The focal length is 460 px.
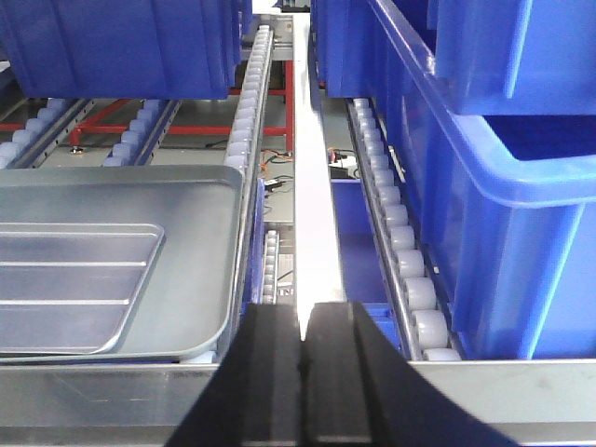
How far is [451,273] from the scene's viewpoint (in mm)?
352

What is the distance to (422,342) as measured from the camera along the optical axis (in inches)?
13.26

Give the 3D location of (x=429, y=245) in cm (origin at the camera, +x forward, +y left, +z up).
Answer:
(39.7, -11.4, -3.1)

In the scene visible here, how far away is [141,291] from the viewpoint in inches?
14.16

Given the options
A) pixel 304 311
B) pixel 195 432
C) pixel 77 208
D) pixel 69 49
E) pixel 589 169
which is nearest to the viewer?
pixel 195 432

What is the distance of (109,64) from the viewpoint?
2.065 ft

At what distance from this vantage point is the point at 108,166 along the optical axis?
568 mm

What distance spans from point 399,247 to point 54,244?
307mm

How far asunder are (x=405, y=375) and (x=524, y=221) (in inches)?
7.54

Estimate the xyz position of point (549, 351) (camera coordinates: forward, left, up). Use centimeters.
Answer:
(29.8, -16.3, -9.2)

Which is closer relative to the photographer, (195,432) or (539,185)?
(195,432)

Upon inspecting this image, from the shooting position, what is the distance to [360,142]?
620mm

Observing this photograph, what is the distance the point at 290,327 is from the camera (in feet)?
0.321

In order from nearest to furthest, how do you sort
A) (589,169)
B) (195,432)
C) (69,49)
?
(195,432) → (589,169) → (69,49)

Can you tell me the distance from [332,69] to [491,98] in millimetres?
478

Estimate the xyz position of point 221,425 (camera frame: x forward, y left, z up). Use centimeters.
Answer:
(7.0, 1.1, -3.3)

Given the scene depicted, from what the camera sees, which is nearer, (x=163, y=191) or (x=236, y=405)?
(x=236, y=405)

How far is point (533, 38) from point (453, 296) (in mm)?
177

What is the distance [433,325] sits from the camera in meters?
0.340

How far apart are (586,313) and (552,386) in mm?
55

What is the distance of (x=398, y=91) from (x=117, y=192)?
33.0 centimetres

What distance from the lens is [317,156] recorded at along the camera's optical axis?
0.577m
